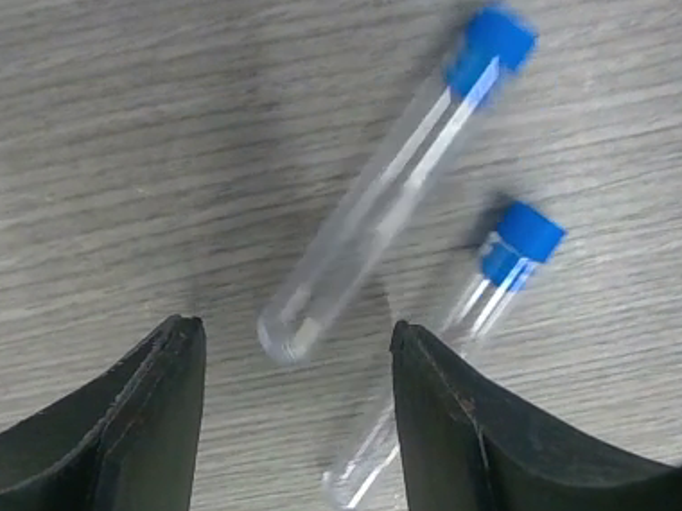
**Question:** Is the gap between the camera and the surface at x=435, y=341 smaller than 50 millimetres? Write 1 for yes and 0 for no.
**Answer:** 0

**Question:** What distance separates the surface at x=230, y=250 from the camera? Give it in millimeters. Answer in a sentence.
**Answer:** The distance between the lens and the surface at x=230, y=250 is 152 millimetres.

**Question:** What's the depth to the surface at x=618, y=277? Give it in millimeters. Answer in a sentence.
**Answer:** Looking through the camera, the surface at x=618, y=277 is about 162 millimetres away.

